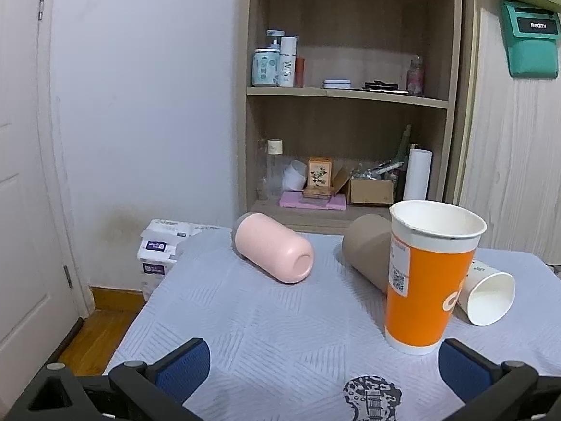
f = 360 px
- Which side of the image would the pink cup at (x=266, y=242) move toward on its way to the orange paper cup at (x=434, y=237), the left or the right?
Options: right | left
- right
- Using the pink cup at (x=266, y=242) as the anchor, say whether the white paper cup at (x=487, y=294) is right or left of it in the image.
Options: right | left
- right
- If a person carried the orange paper cup at (x=434, y=237) to the pink cup at (x=266, y=242), would they be moving it farther from the camera or closer to the camera?
Options: farther | closer
- farther
- If the fingers spread to 4 centimeters, is the pink cup at (x=266, y=242) narrow enough for them?
Options: No | Yes
- No
